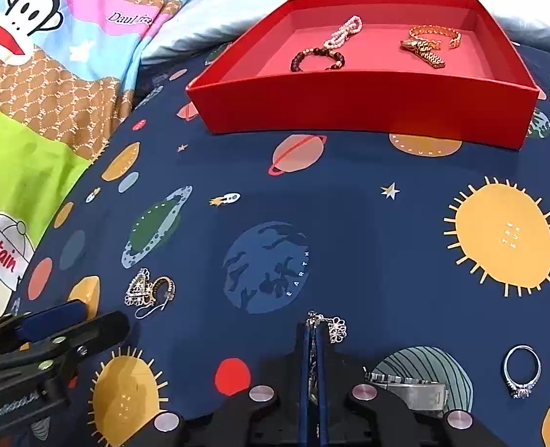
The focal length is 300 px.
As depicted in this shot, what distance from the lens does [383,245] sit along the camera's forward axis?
0.478 feet

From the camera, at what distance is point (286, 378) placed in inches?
3.27

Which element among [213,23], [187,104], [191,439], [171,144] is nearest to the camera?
[191,439]

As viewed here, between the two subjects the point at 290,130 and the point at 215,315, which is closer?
the point at 215,315

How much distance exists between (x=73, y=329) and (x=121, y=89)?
0.43 meters

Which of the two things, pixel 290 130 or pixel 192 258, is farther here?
pixel 290 130

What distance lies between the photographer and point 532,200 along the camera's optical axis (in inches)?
5.05

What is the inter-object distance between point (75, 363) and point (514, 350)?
0.21 meters

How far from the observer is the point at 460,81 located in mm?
133

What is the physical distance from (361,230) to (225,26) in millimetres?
396

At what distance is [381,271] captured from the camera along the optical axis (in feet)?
0.46

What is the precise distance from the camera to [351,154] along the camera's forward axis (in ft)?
0.61

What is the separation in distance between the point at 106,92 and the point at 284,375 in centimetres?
50.2

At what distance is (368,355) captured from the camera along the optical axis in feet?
0.39

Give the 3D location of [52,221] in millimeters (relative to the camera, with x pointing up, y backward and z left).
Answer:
(11, -297, 272)

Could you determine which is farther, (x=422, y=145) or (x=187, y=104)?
(x=187, y=104)

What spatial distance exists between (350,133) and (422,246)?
0.318 feet

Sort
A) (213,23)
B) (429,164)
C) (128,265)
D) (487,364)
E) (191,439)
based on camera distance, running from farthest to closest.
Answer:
(213,23)
(128,265)
(429,164)
(487,364)
(191,439)

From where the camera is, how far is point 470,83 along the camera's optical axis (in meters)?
0.13

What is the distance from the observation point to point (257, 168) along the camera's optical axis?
208 millimetres

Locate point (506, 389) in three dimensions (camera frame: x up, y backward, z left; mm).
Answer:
(-69, -87, -97)

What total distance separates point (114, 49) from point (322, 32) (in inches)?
15.44

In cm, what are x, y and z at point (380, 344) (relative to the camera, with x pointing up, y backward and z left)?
(-5.3, -12.0, -4.6)
